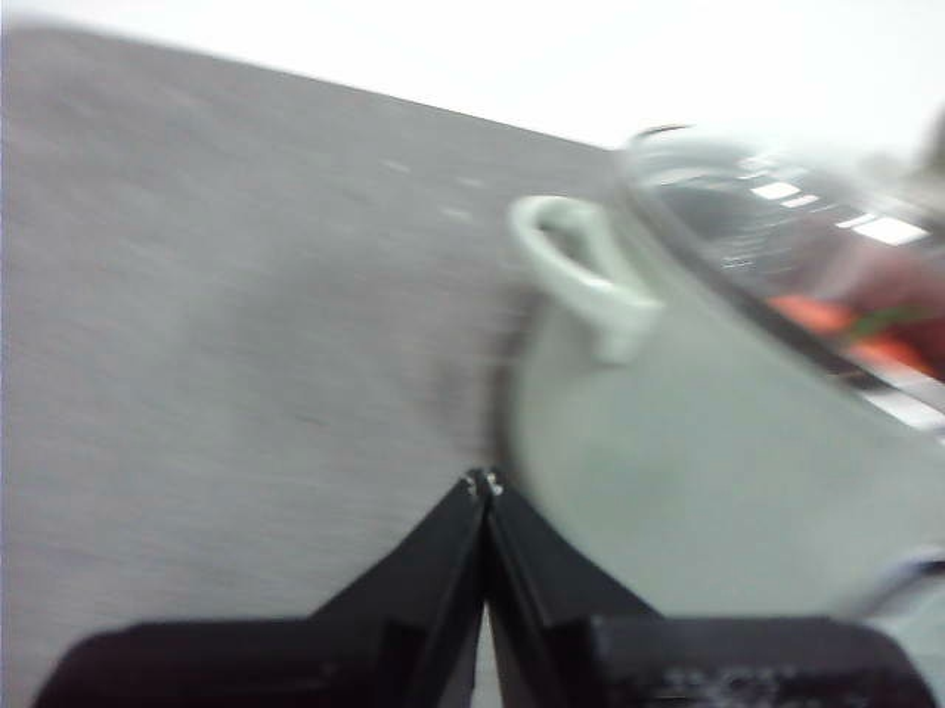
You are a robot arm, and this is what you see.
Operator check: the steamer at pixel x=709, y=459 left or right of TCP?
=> right
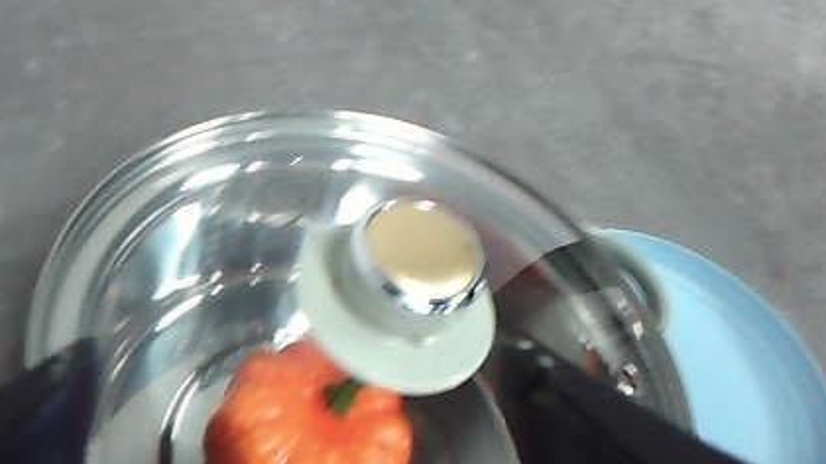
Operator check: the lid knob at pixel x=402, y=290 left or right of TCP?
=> right
